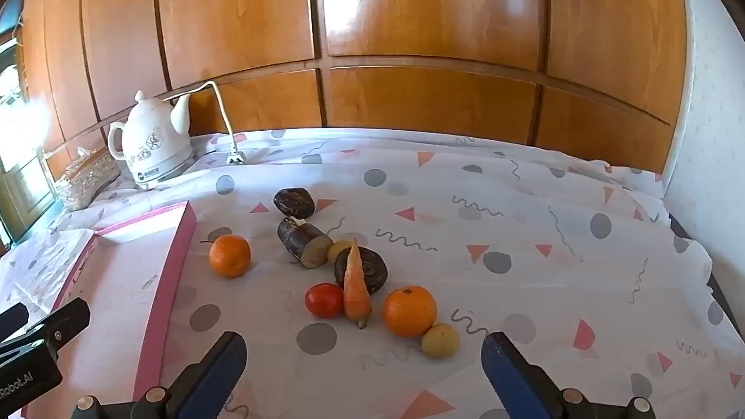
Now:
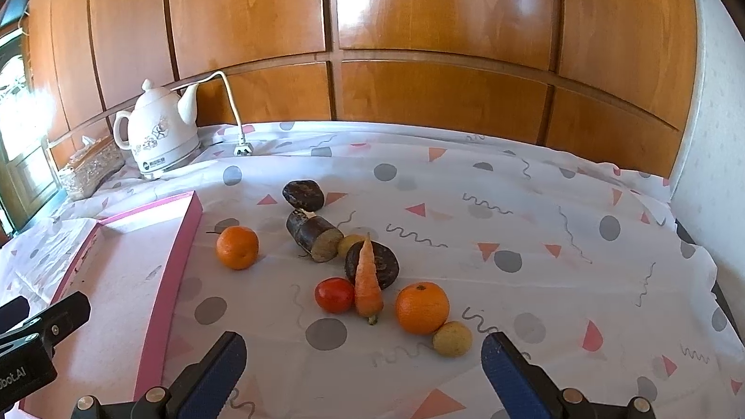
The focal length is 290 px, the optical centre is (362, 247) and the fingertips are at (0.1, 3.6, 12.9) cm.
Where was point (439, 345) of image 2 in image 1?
[427, 347]
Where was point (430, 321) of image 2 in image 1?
[417, 324]
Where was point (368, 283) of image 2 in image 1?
[357, 288]
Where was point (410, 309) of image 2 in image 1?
[398, 312]
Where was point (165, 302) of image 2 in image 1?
[161, 310]
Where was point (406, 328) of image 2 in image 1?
[394, 332]
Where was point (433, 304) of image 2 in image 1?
[421, 307]
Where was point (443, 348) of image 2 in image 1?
[431, 350]
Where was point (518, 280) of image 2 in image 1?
[507, 281]
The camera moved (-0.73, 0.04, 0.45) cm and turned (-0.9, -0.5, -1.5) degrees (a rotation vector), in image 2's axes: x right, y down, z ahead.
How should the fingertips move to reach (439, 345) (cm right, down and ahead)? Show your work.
Match in image 1: (427, 347)
Lens distortion: too large to triangulate
Depth: about 18.1 cm
Right of the camera: about 5.1 cm
Down from the camera: about 6.5 cm
Offset = (right, down, depth) - fingertips = (5.1, 6.5, 18.1) - (0.1, 3.6, 12.9) = (5.0, 2.9, 5.2) cm
If I closed now, would that point be between the fingertips? no
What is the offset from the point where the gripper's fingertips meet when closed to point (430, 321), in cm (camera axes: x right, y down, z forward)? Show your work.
Match in image 1: (417, 324)
Lens distortion: small
With the camera's turn undone = (417, 324) rotated by (0.9, 0.5, 1.5) degrees = (417, 321)
Disparity in x = 417 - 430 = -13 px
Pixels from centre = 417 - 362 = 55 px
Depth = (focal length * move right - pixels from centre * move ahead) / disparity = (290 * (-0.73) - 55 * 0.45) / (-13) = (-211.7 - 24.75) / (-13) = -236.45 / (-13) = 18.2 cm
Right of the camera: about 4.4 cm
Down from the camera: about 4.9 cm
Offset = (right, down, depth) - fingertips = (4.4, 4.9, 18.2) - (0.1, 3.6, 12.9) = (4.3, 1.3, 5.3) cm
If I closed now, would that point be between the fingertips? no
